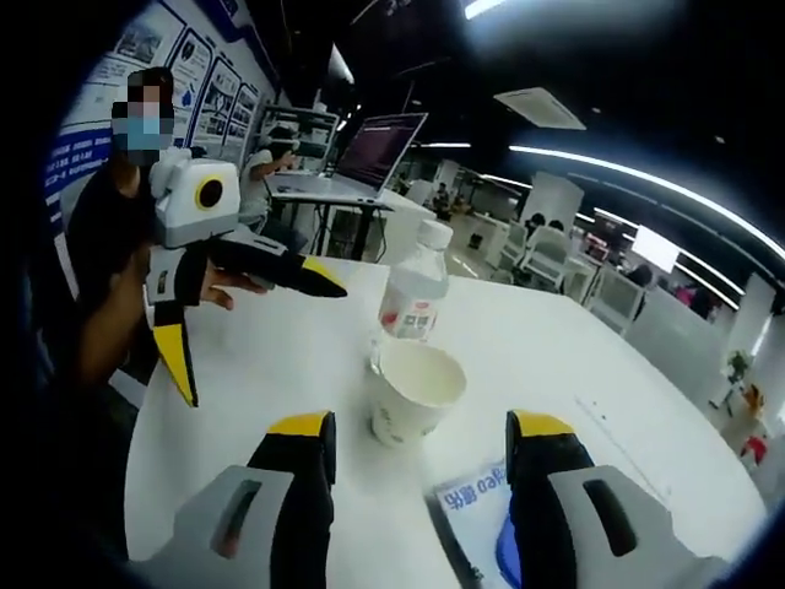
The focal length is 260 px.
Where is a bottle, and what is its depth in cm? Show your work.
Location: (418, 282)
Edges: (390, 271), (446, 288)
Size in the image = sqrt((446 - 390)^2 + (288 - 271)^2) = 59 px
True size: about 5.6 cm
Depth = focal length * true size / size in the image = 260 * 5.6 / 59 = 24.7 cm
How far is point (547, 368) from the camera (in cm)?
41.2
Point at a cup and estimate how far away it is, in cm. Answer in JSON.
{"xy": [418, 379], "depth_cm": 19.2}
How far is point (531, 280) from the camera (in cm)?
288.5
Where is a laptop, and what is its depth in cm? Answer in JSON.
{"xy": [380, 144], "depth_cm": 58.4}
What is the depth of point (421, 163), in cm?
496.2
